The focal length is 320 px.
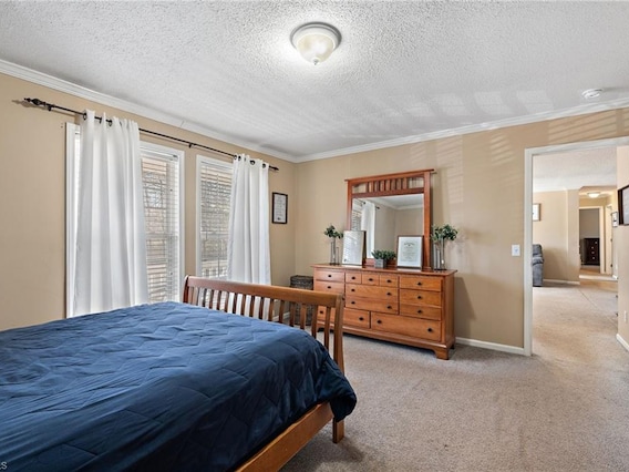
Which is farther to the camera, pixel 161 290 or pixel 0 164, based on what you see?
pixel 161 290

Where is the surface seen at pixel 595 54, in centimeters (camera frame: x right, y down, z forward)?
(191, -123, 216)

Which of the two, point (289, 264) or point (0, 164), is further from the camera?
point (289, 264)

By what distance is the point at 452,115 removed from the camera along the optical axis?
3271mm

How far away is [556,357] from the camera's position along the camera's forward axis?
3240mm

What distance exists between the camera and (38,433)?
874 millimetres

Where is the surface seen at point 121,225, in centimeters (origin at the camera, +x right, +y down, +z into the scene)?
(-171, -9, 281)

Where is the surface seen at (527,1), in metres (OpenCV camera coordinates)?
(1.14, -1.25, 1.69)

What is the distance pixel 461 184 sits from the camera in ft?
12.1

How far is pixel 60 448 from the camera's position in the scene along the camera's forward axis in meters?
0.85

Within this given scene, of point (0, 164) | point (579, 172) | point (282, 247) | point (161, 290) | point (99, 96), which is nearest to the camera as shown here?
point (0, 164)

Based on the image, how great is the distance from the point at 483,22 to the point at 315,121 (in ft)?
6.21

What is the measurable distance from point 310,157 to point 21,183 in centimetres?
339

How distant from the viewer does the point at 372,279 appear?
367 centimetres

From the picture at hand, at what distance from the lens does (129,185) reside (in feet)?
9.48

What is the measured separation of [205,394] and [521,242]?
3410mm

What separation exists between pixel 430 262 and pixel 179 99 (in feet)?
10.5

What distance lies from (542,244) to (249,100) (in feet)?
29.6

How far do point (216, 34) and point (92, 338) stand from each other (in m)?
1.91

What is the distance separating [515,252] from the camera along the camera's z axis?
11.1ft

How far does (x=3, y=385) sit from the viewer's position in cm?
117

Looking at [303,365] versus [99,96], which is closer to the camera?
[303,365]

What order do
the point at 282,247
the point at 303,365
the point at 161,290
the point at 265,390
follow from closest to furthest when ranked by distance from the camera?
1. the point at 265,390
2. the point at 303,365
3. the point at 161,290
4. the point at 282,247
